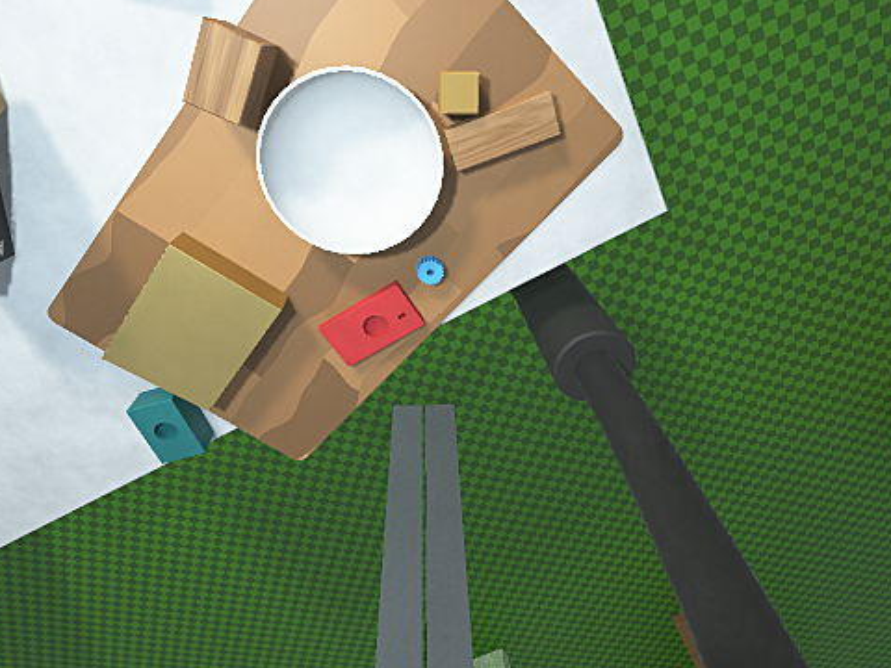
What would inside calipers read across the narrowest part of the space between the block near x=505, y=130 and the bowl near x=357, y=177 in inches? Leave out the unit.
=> 0.5
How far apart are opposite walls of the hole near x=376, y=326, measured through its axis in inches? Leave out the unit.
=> 1.0
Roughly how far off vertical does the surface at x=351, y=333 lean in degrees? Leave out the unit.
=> 90
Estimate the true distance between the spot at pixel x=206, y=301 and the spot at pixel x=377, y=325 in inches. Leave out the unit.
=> 6.4
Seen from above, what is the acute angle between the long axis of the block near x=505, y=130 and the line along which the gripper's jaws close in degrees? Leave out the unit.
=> 20
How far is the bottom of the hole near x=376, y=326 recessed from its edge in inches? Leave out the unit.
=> 0.3
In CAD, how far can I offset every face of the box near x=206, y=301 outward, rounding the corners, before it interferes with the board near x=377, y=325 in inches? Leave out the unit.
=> 1.7
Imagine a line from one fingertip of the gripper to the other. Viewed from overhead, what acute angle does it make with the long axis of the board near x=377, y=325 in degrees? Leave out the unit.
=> 32
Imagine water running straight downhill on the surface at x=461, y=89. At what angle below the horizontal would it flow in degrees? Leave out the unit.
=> 0
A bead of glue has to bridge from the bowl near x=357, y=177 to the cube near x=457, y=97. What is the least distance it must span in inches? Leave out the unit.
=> 0.4
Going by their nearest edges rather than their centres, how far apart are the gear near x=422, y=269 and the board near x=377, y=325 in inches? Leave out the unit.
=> 0.9
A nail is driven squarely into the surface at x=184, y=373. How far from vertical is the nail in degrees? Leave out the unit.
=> 0
